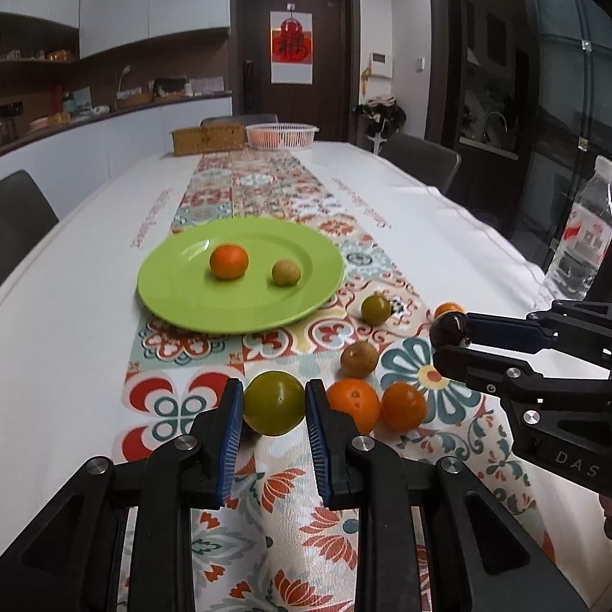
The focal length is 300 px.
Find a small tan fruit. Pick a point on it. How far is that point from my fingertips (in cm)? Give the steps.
Where the fingertips would meet: pixel (273, 389), depth ≈ 13.1 cm
Small tan fruit: pixel (358, 357), depth ≈ 20.7 cm
Ahead = object depth - fingertip depth = 20.7 - 13.1 = 7.6 cm
Right of the fingertips ≈ 6.2 cm
Down from the fingertips ≈ -0.2 cm
Total distance = √(ahead² + right² + down²) = √(7.6² + 6.2² + (-0.2)²) = 9.8 cm
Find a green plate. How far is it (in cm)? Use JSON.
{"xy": [179, 287], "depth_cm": 29.7}
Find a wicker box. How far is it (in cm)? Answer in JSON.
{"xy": [222, 137], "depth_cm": 89.5}
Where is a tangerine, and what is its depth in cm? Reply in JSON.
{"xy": [353, 397], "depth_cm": 17.1}
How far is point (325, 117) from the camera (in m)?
2.066
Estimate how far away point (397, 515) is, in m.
0.048
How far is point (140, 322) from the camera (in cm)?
27.1
